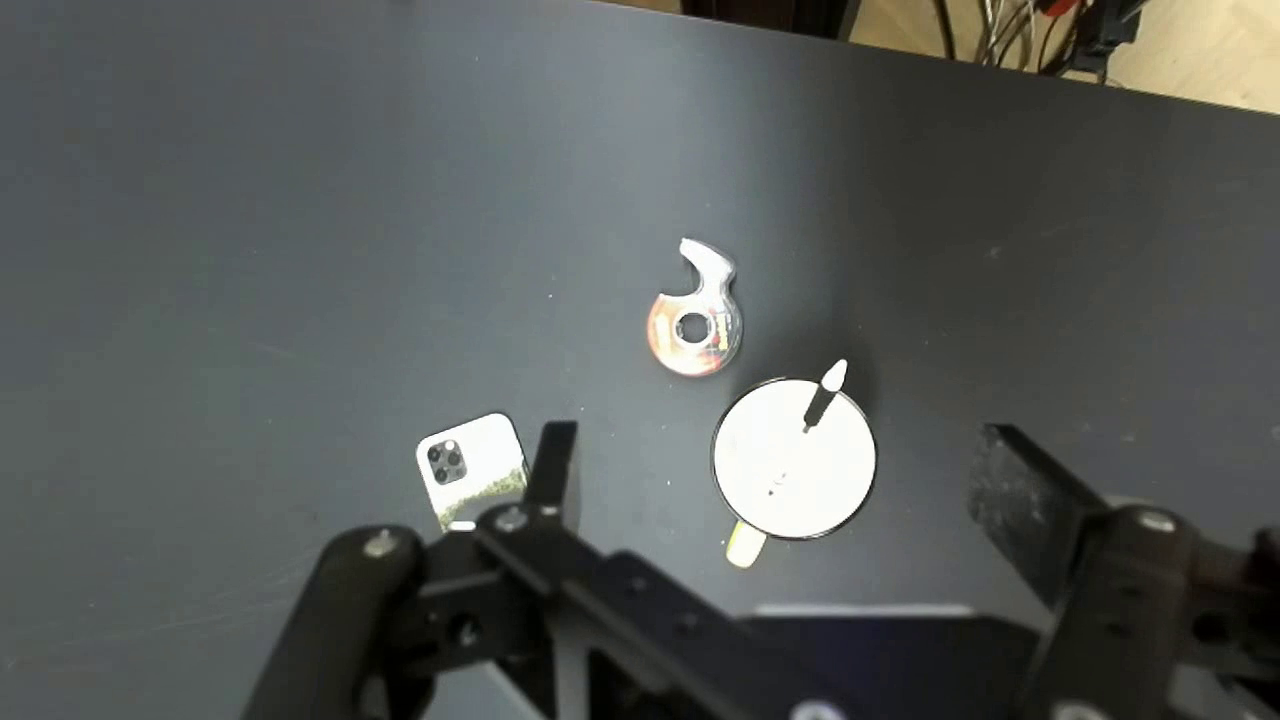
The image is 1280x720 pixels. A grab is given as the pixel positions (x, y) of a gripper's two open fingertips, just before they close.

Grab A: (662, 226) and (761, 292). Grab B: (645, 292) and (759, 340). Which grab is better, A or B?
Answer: A

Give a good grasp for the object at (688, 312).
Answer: [[638, 344], [746, 292]]

